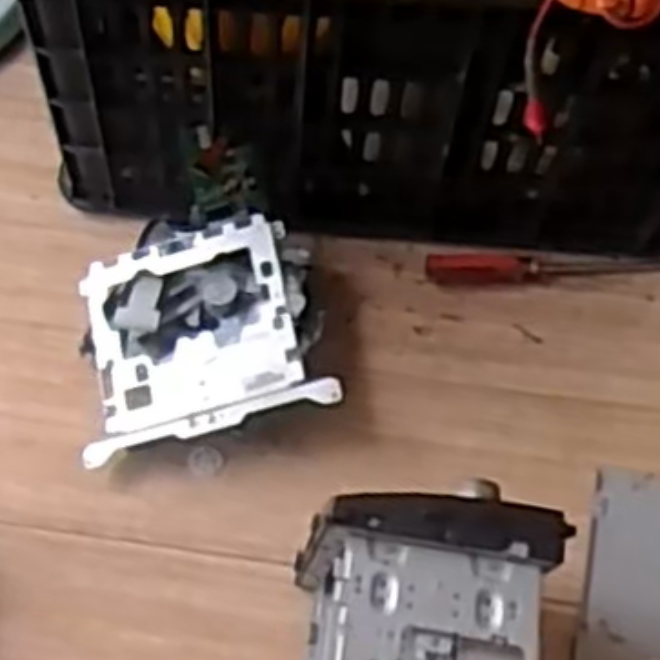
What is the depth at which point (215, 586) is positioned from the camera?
81.5 cm

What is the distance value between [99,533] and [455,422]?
25.6cm

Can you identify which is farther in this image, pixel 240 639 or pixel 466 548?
pixel 240 639

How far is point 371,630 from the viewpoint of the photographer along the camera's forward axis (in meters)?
0.61

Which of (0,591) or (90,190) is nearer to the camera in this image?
(0,591)

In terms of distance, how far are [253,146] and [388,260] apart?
152 mm

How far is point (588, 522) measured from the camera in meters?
0.84

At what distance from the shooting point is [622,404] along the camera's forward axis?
2.939 feet

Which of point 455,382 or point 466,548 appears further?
point 455,382

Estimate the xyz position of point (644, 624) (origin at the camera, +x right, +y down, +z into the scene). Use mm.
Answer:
(196, 182, 819)

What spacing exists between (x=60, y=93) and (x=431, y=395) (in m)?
0.34

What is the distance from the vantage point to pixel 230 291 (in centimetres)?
86.6

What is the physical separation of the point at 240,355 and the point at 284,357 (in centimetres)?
3.2

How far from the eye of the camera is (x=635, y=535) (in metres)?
0.84

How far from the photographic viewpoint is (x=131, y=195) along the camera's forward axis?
36.16 inches

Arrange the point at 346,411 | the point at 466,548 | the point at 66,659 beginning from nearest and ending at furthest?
the point at 466,548
the point at 66,659
the point at 346,411

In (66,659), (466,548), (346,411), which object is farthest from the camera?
(346,411)

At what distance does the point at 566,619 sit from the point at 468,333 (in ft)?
0.68

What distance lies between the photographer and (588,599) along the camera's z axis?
82.2cm

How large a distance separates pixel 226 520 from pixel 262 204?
0.721ft

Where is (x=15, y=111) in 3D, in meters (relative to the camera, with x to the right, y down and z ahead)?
(-0.259, -0.179, 0.971)

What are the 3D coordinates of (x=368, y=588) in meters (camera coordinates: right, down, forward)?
(0.017, 0.124, 0.619)

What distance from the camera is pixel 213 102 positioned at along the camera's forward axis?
2.628 ft
